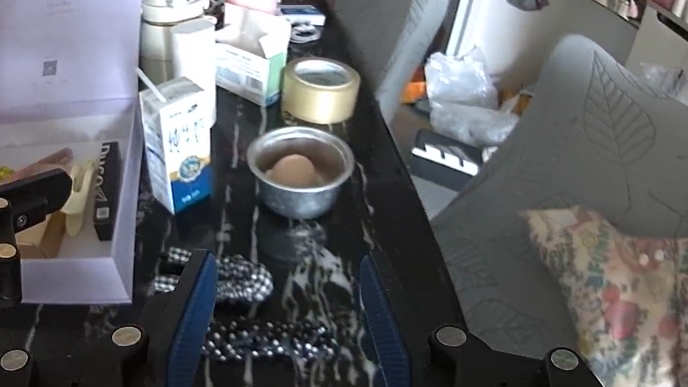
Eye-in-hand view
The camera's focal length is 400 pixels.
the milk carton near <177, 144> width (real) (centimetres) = 5.8
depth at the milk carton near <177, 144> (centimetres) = 32.7
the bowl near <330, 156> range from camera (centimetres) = 39.5
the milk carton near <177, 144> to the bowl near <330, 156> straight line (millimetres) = 153
